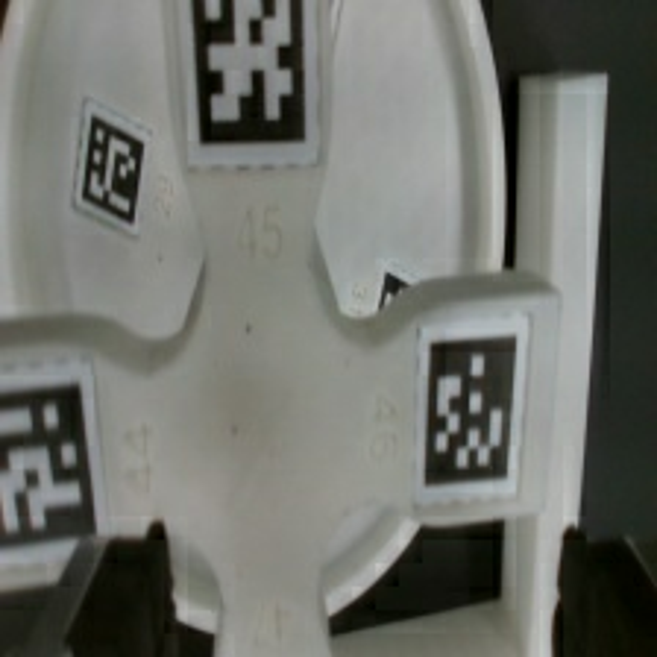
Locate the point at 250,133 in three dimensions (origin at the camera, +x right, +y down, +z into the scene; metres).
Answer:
(-0.015, -0.020, 0.086)

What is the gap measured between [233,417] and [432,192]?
0.130 m

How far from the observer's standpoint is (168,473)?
9.4cm

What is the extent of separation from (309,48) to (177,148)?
1.03 inches

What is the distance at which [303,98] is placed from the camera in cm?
8.6

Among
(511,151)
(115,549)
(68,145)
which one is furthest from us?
(511,151)

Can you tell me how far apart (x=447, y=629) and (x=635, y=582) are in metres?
0.183

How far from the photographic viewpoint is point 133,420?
0.091 meters

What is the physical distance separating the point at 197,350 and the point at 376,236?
4.83 inches

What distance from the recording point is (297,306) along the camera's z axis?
92 mm

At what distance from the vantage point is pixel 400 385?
9.8 centimetres

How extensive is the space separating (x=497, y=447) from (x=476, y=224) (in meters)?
0.104

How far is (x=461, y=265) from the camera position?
204 mm

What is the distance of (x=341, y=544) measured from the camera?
0.220 metres

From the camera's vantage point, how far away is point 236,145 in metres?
0.086

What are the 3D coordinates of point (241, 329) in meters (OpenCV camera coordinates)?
(-0.018, 0.001, 0.091)

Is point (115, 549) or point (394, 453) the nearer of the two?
point (115, 549)

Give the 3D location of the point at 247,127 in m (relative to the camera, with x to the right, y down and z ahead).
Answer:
(-0.016, -0.020, 0.086)

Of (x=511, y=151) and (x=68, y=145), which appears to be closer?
(x=68, y=145)

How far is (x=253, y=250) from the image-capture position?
0.294 ft

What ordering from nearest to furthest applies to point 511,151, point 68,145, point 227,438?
point 227,438
point 68,145
point 511,151

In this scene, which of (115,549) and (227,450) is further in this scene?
(227,450)
